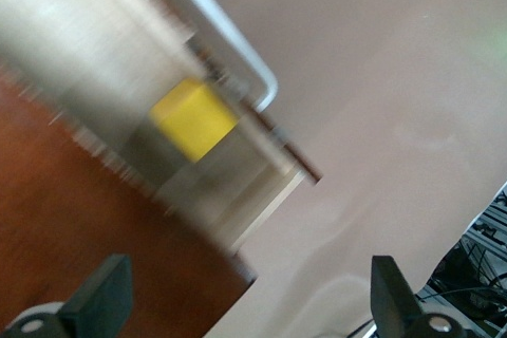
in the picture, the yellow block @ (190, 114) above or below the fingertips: Above.
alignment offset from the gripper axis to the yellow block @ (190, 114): 6.4 cm to the left, 4.7 cm up.
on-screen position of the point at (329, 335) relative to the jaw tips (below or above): Below.
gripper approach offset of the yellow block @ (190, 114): 19.4 cm.
